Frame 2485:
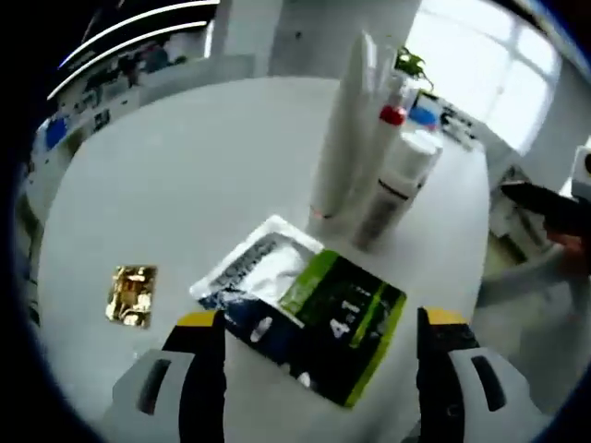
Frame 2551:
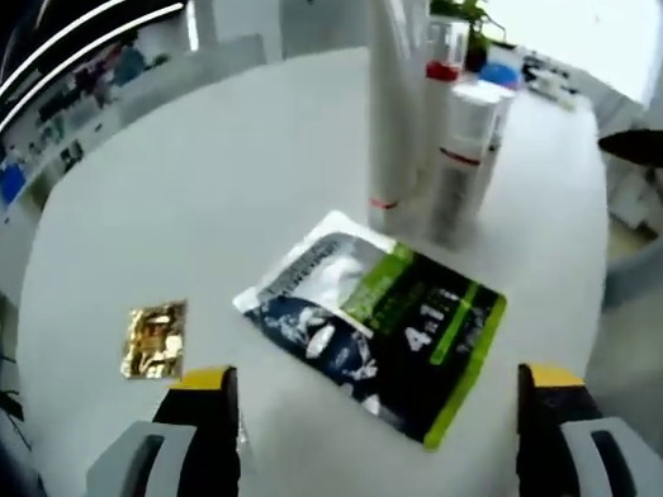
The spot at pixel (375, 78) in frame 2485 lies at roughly 89 mm from the camera.
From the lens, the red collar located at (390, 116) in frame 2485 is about 133 mm away.
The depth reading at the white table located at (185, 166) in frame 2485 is 240 mm.
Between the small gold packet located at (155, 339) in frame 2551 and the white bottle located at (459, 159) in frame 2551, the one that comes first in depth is the white bottle.
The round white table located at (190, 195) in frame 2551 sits 286 mm from the camera.
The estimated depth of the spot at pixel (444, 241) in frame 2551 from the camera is 202 mm.
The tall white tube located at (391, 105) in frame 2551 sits 134 mm from the camera.
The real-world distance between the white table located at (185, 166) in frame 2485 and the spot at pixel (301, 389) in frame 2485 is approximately 311 mm.
